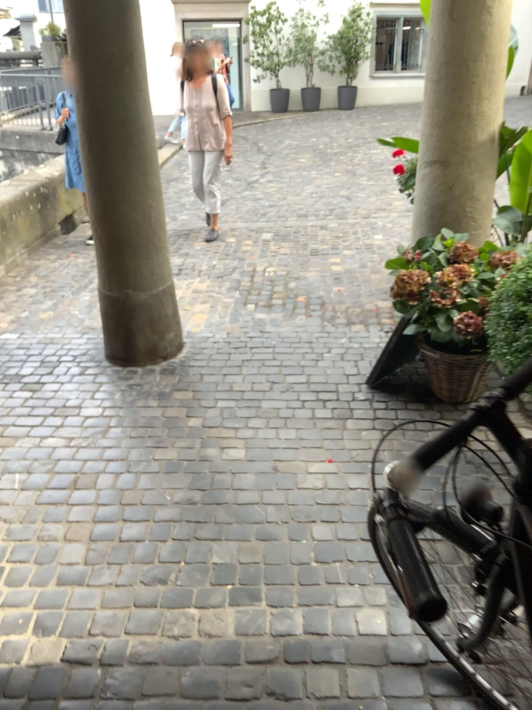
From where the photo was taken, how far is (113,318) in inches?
128

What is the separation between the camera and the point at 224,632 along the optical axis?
66.9 inches

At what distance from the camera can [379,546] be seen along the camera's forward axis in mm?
771

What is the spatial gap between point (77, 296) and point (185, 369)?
1.64 m

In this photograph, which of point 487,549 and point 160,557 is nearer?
point 487,549

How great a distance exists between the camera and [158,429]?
2.70m

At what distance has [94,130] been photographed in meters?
2.81

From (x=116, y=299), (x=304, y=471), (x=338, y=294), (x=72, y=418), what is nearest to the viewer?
(x=304, y=471)

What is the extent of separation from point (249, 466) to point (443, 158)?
1.69 metres

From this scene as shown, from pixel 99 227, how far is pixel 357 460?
5.67ft

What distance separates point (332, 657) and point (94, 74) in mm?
2551

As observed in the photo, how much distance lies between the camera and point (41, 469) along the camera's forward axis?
8.04 ft

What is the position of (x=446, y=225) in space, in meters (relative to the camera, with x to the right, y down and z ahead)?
(0.89, -0.60, 2.90)

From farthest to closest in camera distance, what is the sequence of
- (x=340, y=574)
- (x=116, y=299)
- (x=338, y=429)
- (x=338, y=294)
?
(x=338, y=294) > (x=116, y=299) > (x=338, y=429) > (x=340, y=574)

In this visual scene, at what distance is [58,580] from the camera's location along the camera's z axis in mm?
1903

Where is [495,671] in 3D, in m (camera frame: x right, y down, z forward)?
(0.59, 0.83, 1.51)

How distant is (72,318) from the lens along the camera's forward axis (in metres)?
4.07

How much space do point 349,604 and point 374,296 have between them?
2.70m

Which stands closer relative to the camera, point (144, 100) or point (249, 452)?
point (249, 452)

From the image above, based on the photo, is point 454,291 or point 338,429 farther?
point 338,429

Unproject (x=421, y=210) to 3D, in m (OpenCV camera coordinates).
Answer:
(0.76, -0.67, 2.90)

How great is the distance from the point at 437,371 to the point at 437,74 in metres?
1.35

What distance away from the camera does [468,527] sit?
1.10 metres
